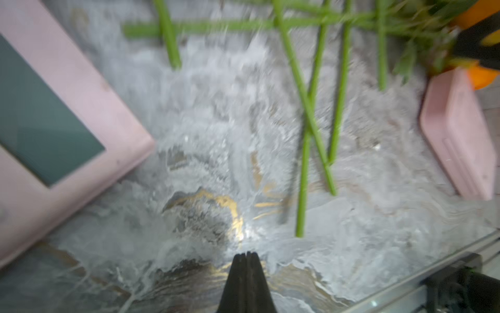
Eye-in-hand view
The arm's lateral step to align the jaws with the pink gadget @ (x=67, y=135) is 8.0 cm left.
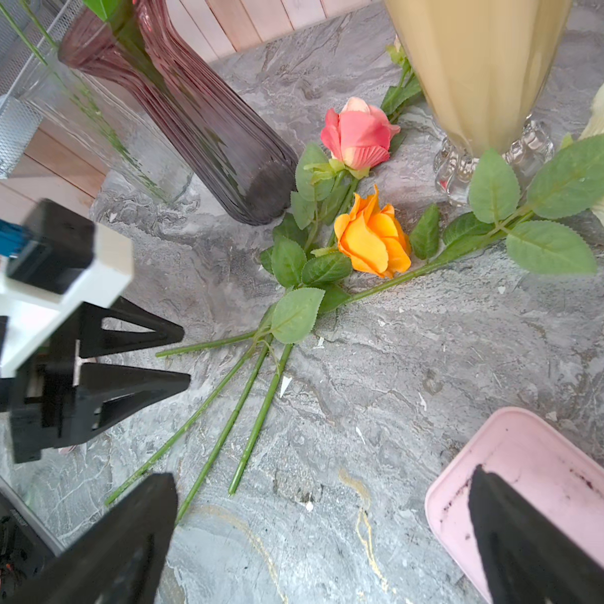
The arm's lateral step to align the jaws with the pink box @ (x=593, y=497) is 13.8 cm right.
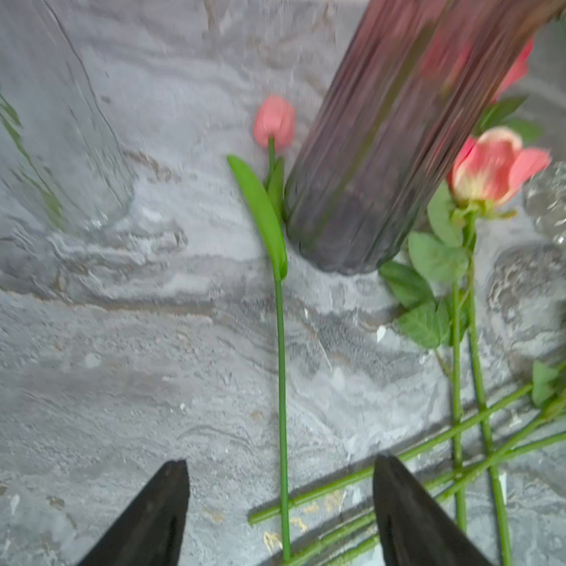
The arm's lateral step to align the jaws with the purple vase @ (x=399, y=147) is 5.9 cm right.
